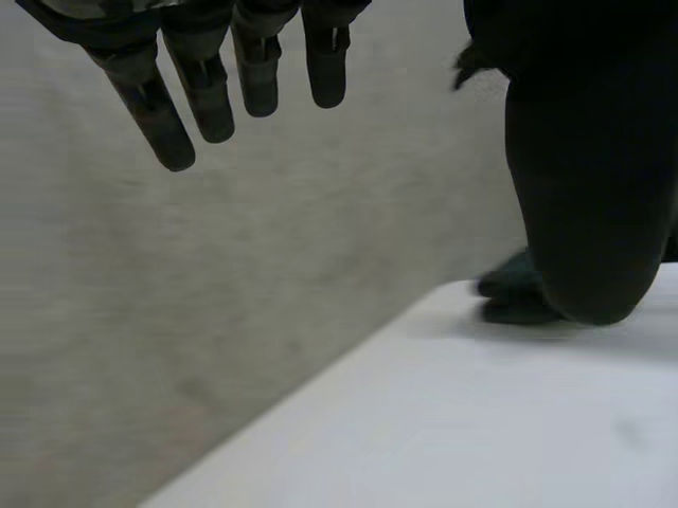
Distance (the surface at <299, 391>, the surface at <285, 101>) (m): 0.541
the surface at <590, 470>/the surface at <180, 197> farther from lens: surface at <180, 197>
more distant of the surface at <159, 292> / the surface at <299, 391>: surface at <299, 391>
